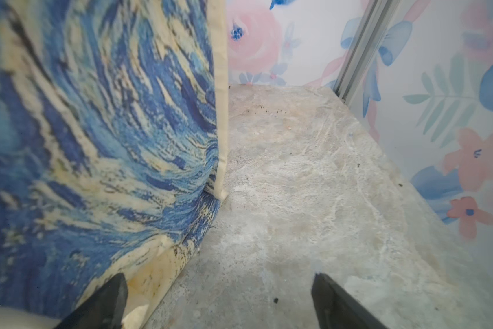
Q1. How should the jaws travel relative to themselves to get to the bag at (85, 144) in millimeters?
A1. left: 55 millimetres, up: 64 millimetres, forward: 10 millimetres

